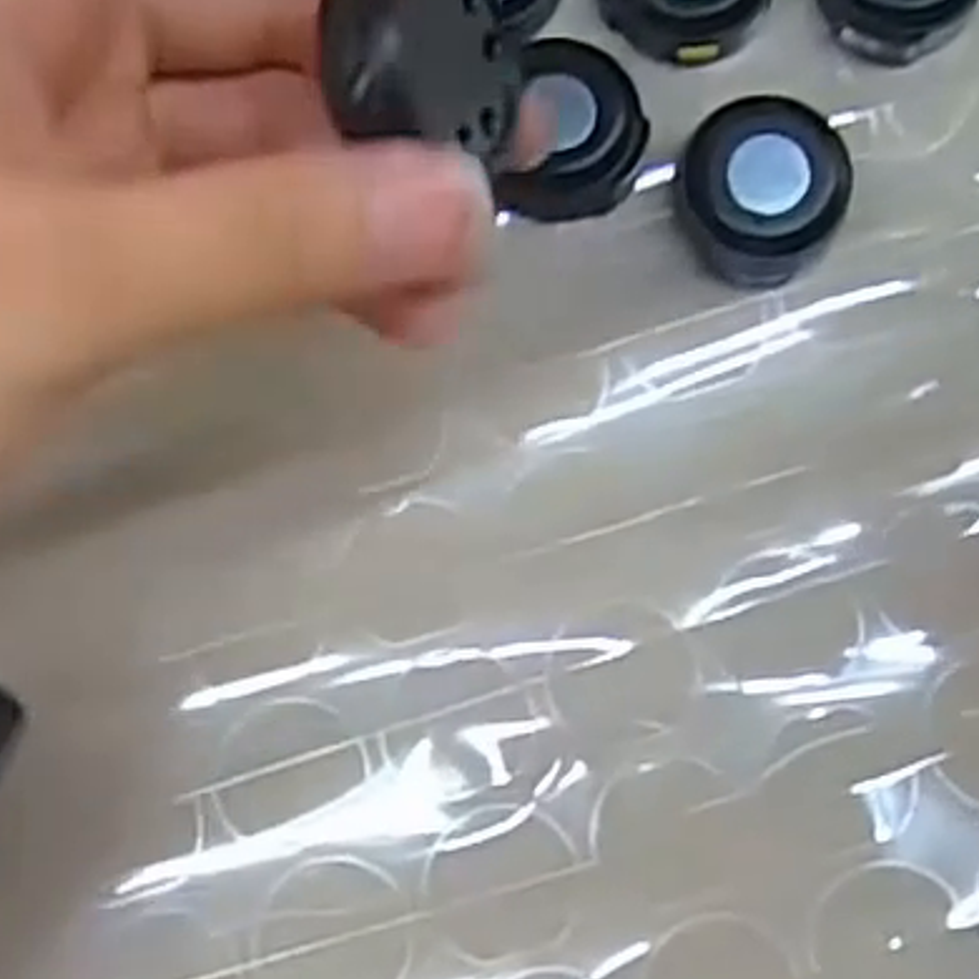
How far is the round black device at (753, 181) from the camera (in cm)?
27.2
